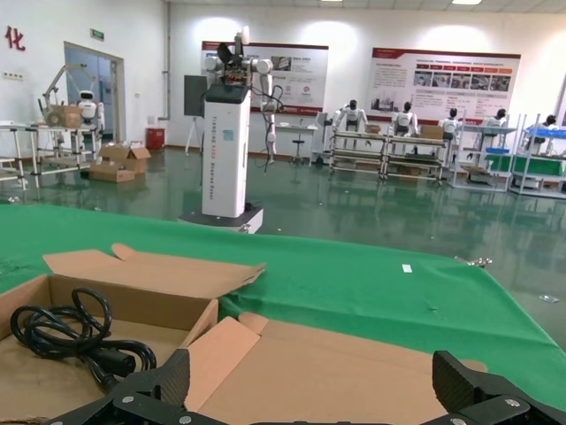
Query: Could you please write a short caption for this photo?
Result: An open box holding a coiled black cable sits on a green-covered table in a robotics workspace.
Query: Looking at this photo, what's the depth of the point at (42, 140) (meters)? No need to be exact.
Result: 5.0 m
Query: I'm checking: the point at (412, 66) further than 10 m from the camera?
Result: no
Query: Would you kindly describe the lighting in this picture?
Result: Bright, even indoor lighting
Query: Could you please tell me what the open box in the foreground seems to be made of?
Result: Brown cardboard
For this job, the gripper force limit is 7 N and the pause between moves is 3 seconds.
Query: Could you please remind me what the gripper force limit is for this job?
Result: The gripper force limit for this job is 7 N.
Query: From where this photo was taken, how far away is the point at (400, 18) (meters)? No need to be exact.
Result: 6.2 m
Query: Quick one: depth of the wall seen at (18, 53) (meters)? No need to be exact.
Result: 4.5 m
